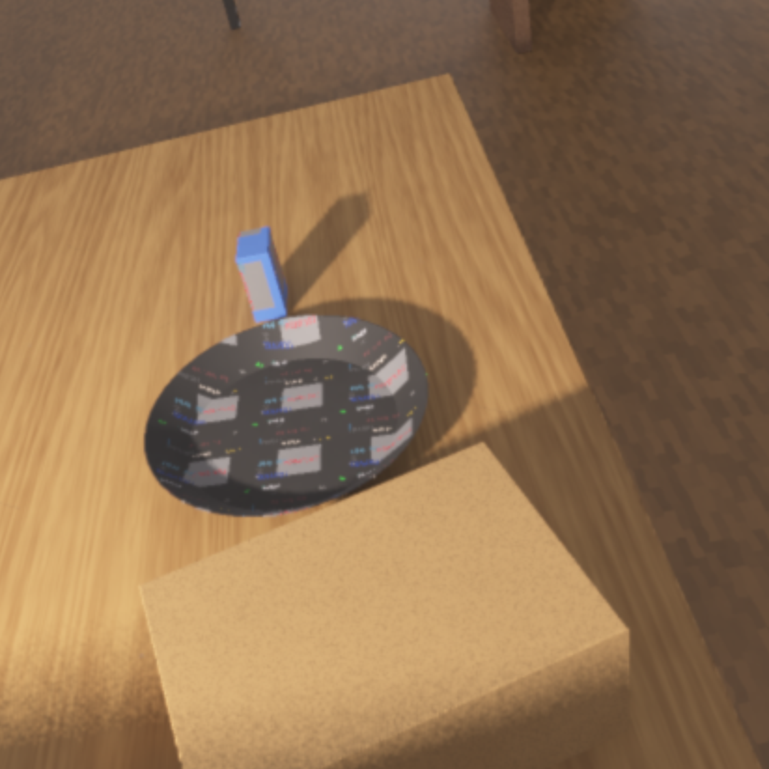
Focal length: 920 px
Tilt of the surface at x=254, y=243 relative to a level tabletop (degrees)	0
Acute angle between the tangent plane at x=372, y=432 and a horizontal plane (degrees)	0
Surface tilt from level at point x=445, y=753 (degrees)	90
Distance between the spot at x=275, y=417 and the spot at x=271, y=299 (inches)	5
